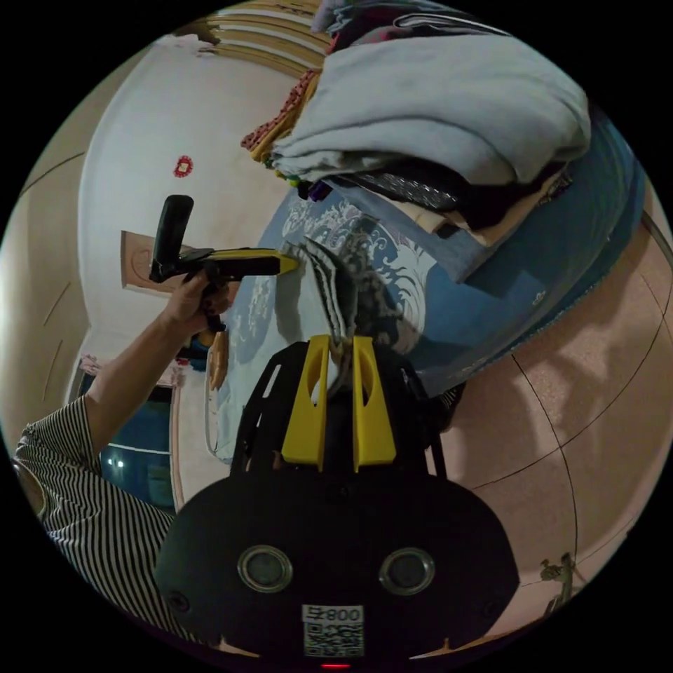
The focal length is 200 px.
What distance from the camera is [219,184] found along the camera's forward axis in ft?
5.858

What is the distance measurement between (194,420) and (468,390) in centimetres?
415.9

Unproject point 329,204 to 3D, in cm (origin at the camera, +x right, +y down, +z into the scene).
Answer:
(-2.6, -41.4, 49.5)

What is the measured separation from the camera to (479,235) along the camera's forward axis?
0.119 metres

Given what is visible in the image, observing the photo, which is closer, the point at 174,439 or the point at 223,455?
the point at 223,455

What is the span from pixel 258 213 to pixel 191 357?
287.5 centimetres

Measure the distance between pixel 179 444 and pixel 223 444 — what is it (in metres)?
3.053

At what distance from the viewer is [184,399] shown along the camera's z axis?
10.073ft

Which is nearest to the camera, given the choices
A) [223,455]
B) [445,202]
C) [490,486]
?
[445,202]

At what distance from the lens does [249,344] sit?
845 mm

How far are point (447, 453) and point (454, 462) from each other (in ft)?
0.163

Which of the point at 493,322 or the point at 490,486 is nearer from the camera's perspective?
the point at 493,322

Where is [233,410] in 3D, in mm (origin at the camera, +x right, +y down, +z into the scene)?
(-524, 325, 872)

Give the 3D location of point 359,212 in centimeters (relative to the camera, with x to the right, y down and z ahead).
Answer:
(4.8, -29.2, 37.7)

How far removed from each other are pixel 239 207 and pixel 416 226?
3041mm

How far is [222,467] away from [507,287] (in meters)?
4.145

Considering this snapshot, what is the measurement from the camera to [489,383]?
629 mm

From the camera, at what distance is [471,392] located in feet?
2.224

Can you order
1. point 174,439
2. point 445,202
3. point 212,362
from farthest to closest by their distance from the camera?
point 174,439
point 212,362
point 445,202

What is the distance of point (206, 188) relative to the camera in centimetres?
174.4

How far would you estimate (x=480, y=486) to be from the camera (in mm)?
541

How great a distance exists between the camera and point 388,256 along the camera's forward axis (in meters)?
0.297
